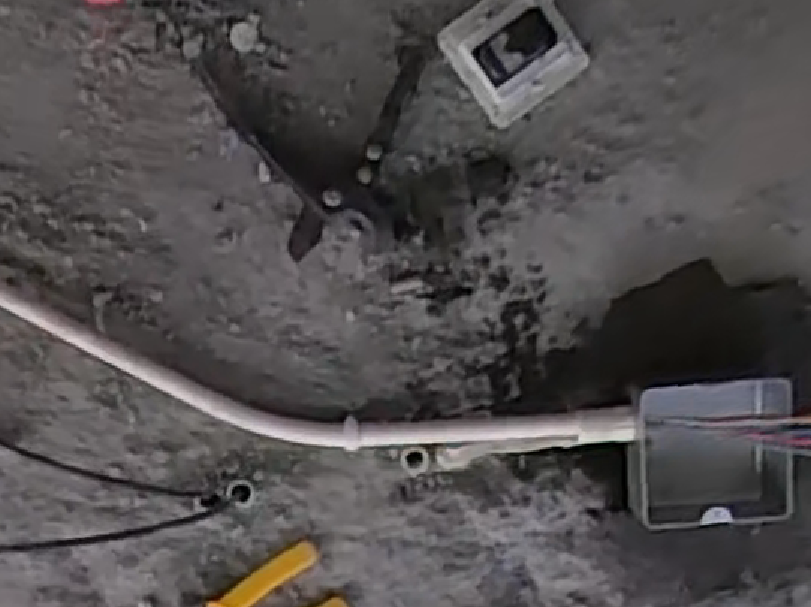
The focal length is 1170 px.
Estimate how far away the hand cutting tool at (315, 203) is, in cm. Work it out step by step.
Edges: (190, 63), (426, 63)
Real size across the view: about 16.9 cm
Apparent size = 426 - 190 = 236 px
Distance = focal length * real size / apparent size = 1170 * 16.9 / 236 = 83.8 cm
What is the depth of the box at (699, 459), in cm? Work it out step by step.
Edges: (627, 458), (794, 458)
Real size across the view: about 11.9 cm
Apparent size = 794 - 627 = 167 px
Distance = focal length * real size / apparent size = 1170 * 11.9 / 167 = 83.4 cm
